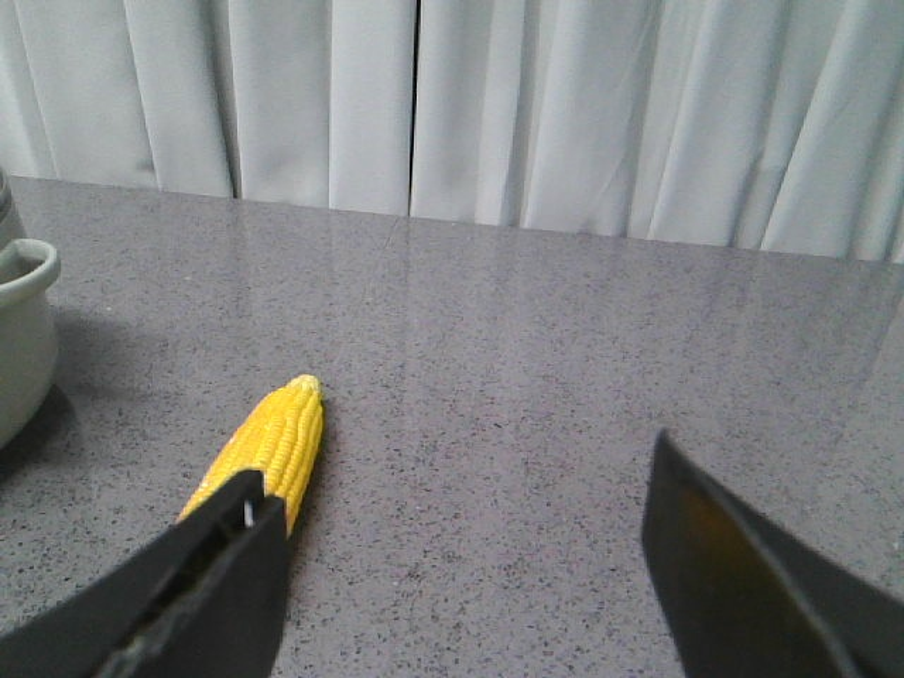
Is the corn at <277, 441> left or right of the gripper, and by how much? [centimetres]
Should be 9.6 centimetres to the left.
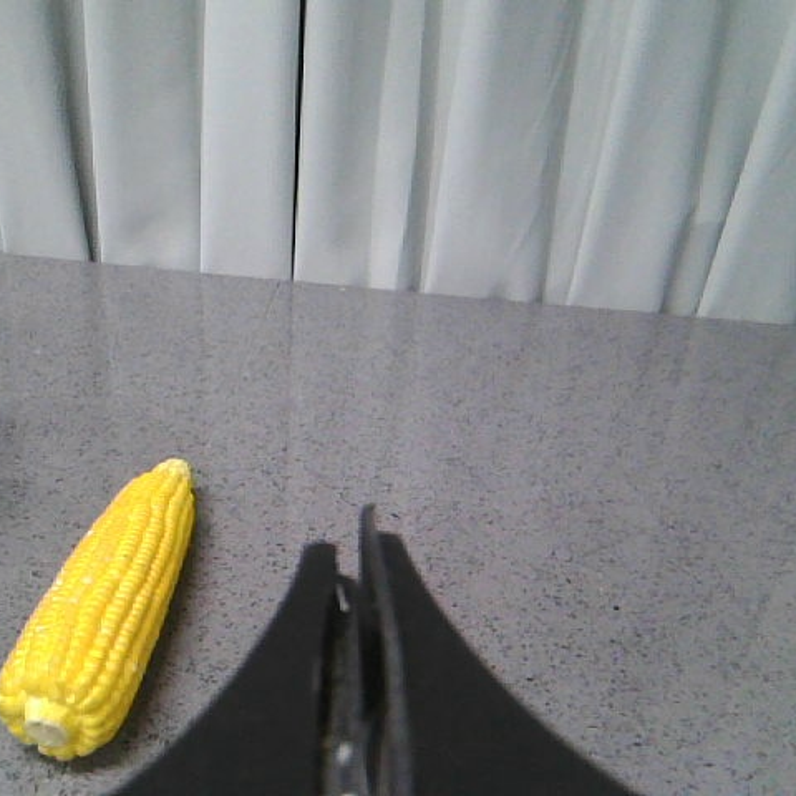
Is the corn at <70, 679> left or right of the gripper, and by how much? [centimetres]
Should be 10.4 centimetres to the left.
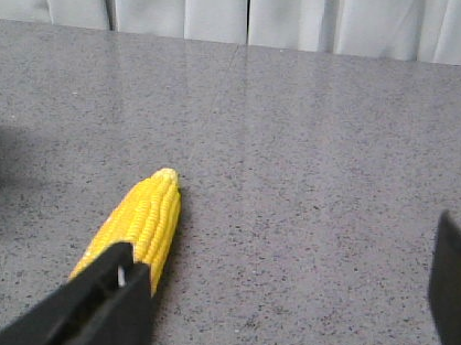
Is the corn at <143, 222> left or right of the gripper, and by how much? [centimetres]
Should be 9.6 centimetres to the left.
